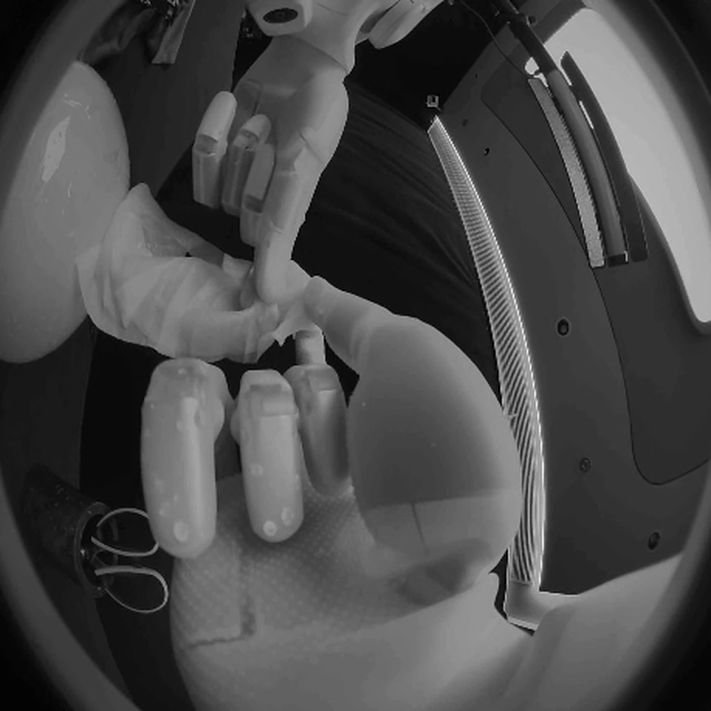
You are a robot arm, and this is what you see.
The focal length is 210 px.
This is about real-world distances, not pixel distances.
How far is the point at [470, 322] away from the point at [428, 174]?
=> 113.2 cm
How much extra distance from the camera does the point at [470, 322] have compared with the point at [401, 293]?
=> 30.1 cm
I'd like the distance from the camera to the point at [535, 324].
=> 107.6 cm
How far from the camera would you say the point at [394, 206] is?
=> 108.0 cm
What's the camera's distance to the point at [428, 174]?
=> 149.3 cm
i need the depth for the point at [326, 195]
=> 82.7 cm
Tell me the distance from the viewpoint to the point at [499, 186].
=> 126.0 cm
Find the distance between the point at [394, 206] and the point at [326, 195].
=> 45.3 cm
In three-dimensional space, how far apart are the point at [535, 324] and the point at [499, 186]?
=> 96.5 cm
